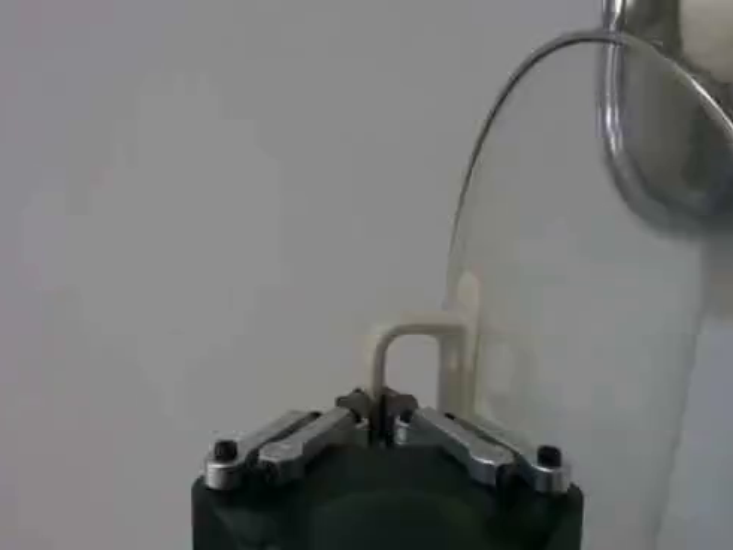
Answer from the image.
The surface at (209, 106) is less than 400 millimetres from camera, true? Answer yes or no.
no
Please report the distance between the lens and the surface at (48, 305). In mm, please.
The depth is 549 millimetres.
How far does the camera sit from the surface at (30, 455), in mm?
581 millimetres.
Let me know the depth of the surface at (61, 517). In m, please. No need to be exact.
Estimated at 0.60 metres.
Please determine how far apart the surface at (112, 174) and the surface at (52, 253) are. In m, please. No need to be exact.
Roughly 0.12 metres in a straight line.
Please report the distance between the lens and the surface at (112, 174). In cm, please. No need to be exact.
About 53 centimetres from the camera.
